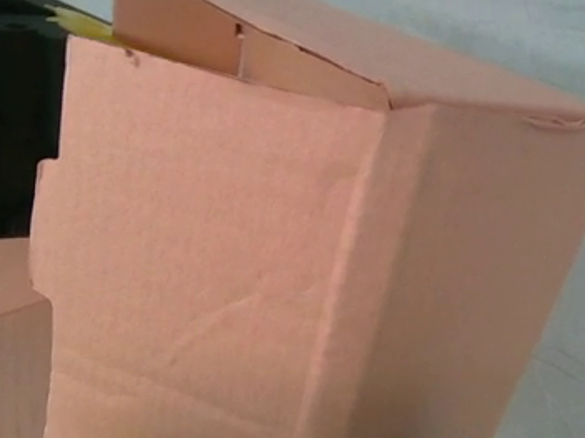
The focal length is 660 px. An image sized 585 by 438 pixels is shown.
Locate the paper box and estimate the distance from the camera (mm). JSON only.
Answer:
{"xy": [269, 270], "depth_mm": 82}

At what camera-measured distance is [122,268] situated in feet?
0.300

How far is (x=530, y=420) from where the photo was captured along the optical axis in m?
0.236

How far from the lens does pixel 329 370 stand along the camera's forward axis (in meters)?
0.081

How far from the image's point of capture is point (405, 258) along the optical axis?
0.080 metres

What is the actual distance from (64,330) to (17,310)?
0.452 ft

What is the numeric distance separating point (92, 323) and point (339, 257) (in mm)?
40

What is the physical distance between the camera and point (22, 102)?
0.179 metres

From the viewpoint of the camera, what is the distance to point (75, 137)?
93 millimetres

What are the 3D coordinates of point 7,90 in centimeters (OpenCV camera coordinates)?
(-7.6, -3.4, 17.6)

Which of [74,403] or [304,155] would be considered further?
[74,403]

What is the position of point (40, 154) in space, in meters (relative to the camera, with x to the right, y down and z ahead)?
(-0.072, -0.018, 0.187)

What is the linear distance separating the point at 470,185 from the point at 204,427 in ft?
0.159

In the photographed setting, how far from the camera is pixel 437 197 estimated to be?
0.081 m

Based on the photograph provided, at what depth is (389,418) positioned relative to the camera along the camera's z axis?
92 mm

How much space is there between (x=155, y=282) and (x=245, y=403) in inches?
0.80
